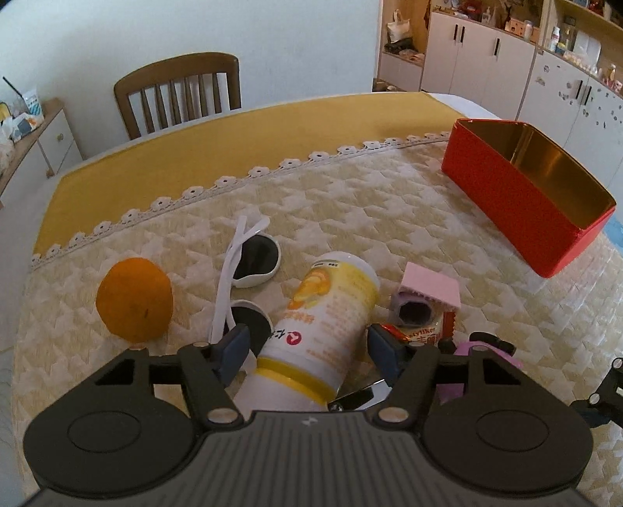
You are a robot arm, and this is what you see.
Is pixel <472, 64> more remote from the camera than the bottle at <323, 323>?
Yes
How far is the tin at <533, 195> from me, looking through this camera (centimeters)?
It's roughly 19.5 cm from the lens.
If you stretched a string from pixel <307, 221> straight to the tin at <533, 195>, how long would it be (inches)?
About 8.1 in, straight-line.
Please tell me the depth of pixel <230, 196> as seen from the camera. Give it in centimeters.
Depth: 26.7 cm.
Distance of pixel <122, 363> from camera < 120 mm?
Yes
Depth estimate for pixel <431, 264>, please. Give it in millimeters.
Roughly 218 mm.
